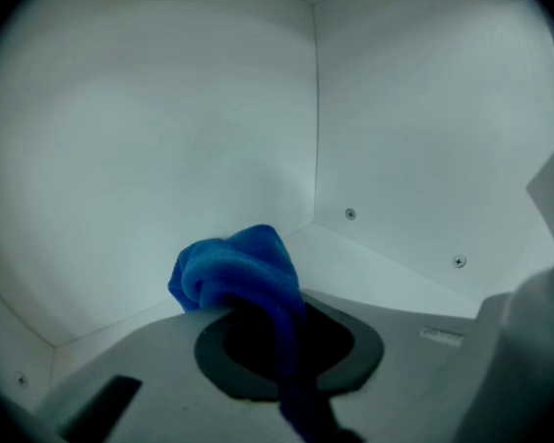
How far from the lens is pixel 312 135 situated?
0.160 m

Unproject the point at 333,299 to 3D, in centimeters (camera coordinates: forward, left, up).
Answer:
(8.6, -3.6, -5.0)

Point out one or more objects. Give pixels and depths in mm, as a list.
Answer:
- shelf [383, 270]: 141 mm
- cloth [240, 274]: 87 mm

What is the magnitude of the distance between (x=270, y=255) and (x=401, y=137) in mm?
154

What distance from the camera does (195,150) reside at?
3.75 inches

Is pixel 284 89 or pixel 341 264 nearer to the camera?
pixel 284 89

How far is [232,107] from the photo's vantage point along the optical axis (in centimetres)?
9.8

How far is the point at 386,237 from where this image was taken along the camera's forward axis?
0.146 meters

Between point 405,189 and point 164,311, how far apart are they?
0.261 metres

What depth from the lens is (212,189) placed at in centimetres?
11.6

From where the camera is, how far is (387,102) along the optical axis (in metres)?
0.095

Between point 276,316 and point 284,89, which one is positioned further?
point 284,89

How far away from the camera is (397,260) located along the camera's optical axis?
14.2cm

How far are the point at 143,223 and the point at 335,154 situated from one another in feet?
0.651

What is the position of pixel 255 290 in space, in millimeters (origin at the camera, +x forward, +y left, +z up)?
(85, 13, -42)

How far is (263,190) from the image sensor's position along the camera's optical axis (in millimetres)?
149

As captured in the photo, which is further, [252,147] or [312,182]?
[312,182]

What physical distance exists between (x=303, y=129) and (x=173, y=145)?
13.0 centimetres
